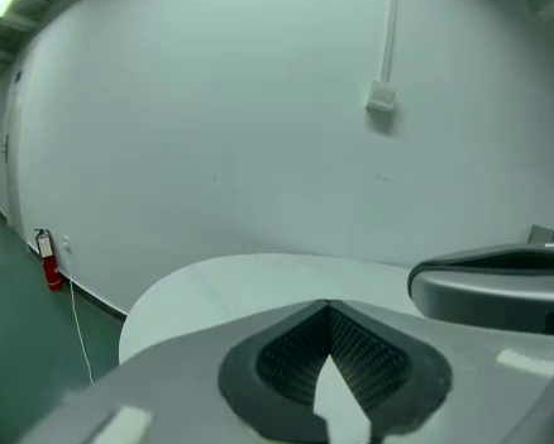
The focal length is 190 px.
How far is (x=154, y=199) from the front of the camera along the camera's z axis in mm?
761

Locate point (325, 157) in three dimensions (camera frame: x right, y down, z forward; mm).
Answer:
(153, -211, 581)

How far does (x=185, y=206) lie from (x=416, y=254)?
0.919 m

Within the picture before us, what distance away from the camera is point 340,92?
1.671ft

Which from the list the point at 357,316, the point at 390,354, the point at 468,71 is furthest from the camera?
the point at 468,71

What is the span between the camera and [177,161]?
0.693 metres

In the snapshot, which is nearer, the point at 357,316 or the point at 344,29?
the point at 357,316

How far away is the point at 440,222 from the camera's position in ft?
1.820

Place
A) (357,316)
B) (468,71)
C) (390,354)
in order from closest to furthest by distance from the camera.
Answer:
1. (390,354)
2. (357,316)
3. (468,71)

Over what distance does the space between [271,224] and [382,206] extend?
39.9cm

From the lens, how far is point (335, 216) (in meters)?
0.631

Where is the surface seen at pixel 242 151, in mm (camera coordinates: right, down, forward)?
(-124, -237, 632)

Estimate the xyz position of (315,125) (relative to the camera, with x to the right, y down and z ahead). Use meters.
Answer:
(0.114, -0.310, 0.558)

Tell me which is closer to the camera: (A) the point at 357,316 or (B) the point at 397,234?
(A) the point at 357,316

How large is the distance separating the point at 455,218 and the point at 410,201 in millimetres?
231

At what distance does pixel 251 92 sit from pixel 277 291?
61.6 cm

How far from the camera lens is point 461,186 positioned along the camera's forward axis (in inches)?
19.62

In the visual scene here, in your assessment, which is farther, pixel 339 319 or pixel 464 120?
pixel 464 120

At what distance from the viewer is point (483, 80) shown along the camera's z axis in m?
0.343

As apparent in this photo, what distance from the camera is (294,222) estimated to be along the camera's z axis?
2.181 ft

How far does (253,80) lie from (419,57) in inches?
23.45

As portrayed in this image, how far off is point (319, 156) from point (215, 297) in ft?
1.632

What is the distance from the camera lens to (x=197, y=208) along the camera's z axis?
0.726 m
